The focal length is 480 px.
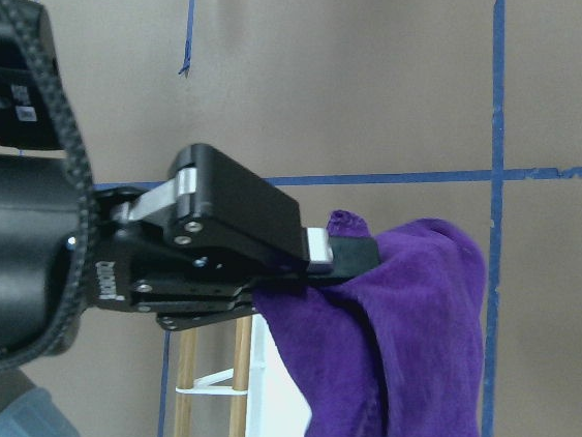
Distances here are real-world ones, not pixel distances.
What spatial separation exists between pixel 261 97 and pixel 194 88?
4.55 inches

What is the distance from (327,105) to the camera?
540mm

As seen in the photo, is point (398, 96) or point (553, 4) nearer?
point (553, 4)

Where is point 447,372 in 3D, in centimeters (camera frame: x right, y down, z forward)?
(5.8, 5.7, 17.8)

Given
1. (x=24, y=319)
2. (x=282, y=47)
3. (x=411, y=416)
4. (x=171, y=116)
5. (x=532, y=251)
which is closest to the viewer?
(x=24, y=319)

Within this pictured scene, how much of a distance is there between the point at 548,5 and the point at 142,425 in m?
0.679

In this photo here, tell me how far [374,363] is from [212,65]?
1.810ft

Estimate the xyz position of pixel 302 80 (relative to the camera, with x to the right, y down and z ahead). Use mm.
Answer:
(13, -162, 559)

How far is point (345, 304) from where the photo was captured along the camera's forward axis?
6.93 inches

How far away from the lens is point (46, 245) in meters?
0.136

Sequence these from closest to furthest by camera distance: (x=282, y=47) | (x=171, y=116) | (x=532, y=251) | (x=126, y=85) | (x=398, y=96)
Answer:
(x=532, y=251) < (x=398, y=96) < (x=282, y=47) < (x=171, y=116) < (x=126, y=85)

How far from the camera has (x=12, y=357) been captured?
137mm

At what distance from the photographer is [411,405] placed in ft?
0.534

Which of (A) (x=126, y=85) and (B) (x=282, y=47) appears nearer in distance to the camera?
(B) (x=282, y=47)

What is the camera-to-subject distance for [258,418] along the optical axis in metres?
0.552

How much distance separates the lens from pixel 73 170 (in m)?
0.129

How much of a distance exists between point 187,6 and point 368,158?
14.35 inches

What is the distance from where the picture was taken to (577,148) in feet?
1.330

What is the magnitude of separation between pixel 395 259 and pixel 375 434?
0.064 m

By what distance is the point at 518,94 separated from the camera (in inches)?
17.08

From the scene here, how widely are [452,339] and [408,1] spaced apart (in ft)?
1.374

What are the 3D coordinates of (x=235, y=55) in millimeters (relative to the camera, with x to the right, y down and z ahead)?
(-72, -210, 617)

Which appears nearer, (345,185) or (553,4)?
(553,4)
